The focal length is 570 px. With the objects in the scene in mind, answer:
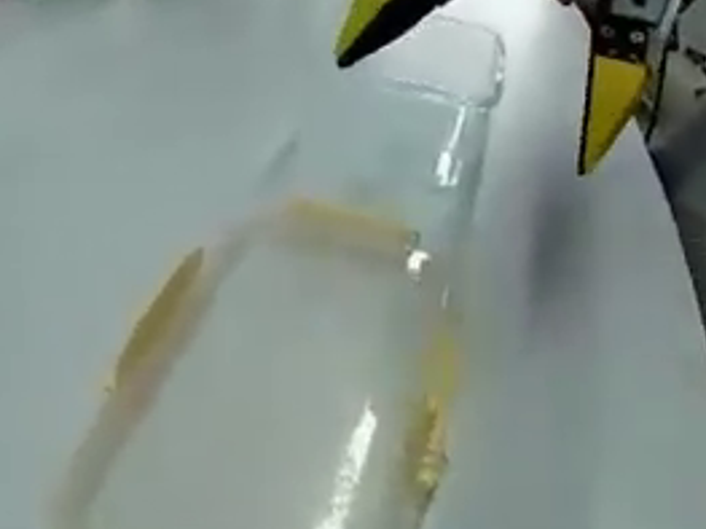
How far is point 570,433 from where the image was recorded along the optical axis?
0.638ft

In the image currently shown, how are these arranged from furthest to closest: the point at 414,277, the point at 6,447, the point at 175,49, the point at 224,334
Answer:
the point at 175,49 → the point at 414,277 → the point at 224,334 → the point at 6,447

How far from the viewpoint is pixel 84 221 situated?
0.263 m

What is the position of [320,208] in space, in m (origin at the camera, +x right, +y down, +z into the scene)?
(-0.016, -0.028, 0.285)

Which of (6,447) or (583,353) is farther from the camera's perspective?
(583,353)

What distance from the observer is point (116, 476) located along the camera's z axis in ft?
0.528

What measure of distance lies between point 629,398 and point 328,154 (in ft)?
0.687

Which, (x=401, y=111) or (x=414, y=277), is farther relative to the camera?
(x=401, y=111)

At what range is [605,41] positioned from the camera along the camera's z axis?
0.196 meters

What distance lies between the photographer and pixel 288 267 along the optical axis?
24.6 centimetres

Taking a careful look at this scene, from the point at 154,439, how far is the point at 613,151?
0.386 meters

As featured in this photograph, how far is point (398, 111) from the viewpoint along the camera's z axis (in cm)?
39.3

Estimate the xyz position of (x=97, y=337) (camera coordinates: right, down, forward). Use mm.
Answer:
(-99, 25, 206)

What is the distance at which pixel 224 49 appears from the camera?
0.472 m

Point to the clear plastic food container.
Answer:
(256, 439)

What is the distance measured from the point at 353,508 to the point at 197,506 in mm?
48

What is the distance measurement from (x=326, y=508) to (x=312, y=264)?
0.116 m

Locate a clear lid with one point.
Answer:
[417,89]

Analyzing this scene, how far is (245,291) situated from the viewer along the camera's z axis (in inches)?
9.14
